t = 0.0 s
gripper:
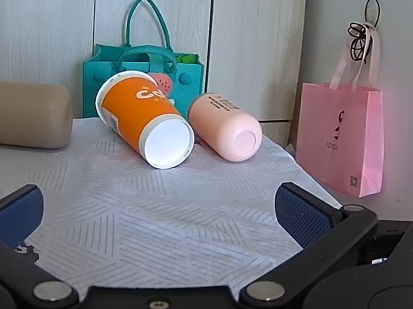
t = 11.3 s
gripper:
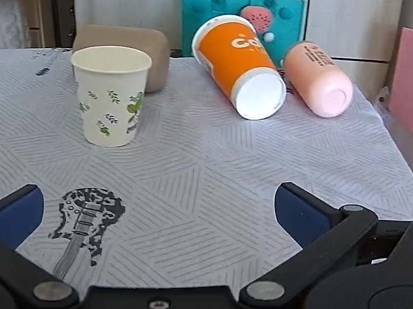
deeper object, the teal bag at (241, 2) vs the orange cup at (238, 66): teal bag
